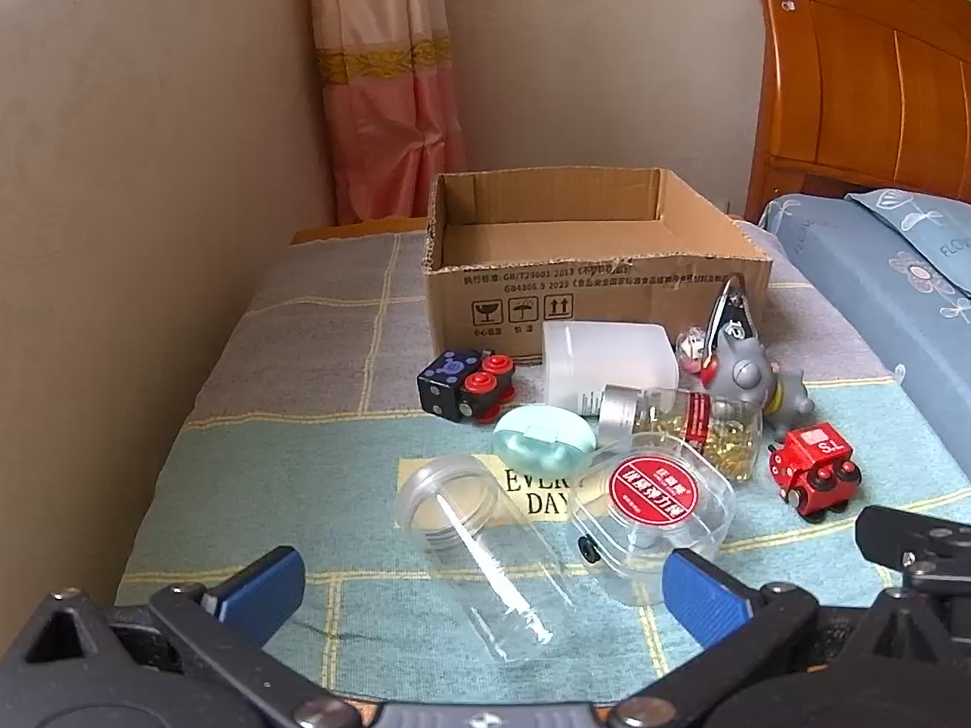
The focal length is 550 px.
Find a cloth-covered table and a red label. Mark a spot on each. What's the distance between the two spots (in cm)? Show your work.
Cloth-covered table: pixel (284, 457), depth ≈ 33.2 cm
Red label: pixel (653, 509), depth ≈ 24.3 cm
Offset in the image plane ≈ 20.4 cm
Depth offset = 33.2 - 24.3 = 8.9 cm
Straight-line distance = √(offset in the image plane² + depth offset²) = √(20.4² + 8.9²) = 22.3 cm
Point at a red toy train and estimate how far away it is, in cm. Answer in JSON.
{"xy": [817, 469], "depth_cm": 26.7}
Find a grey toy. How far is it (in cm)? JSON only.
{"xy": [757, 368], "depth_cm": 29.8}
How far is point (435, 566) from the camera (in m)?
0.268
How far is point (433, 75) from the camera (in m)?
0.778
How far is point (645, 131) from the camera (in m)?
1.116
